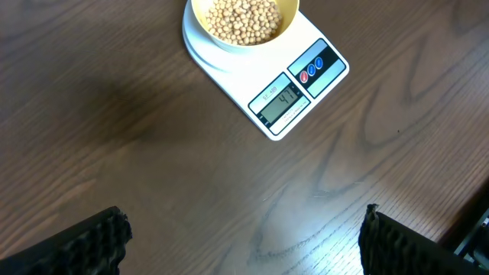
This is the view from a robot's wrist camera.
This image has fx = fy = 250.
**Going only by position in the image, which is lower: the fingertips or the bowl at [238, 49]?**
the fingertips

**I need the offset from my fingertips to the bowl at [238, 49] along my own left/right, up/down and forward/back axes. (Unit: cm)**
left 0.8 centimeters, up 3.9 centimeters and forward 22.3 centimeters

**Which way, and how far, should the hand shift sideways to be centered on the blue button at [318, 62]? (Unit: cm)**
right 9.7 centimeters

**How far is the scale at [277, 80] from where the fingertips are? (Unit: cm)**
approx. 25.9 centimeters

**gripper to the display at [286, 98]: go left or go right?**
right

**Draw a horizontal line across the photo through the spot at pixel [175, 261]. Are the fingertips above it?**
yes

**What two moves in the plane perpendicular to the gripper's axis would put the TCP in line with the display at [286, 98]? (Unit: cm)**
right 5.2 centimeters and down 2.6 centimeters

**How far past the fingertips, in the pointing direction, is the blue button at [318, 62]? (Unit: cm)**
approx. 27.7 centimeters

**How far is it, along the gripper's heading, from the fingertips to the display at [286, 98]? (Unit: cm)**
approx. 24.6 centimeters

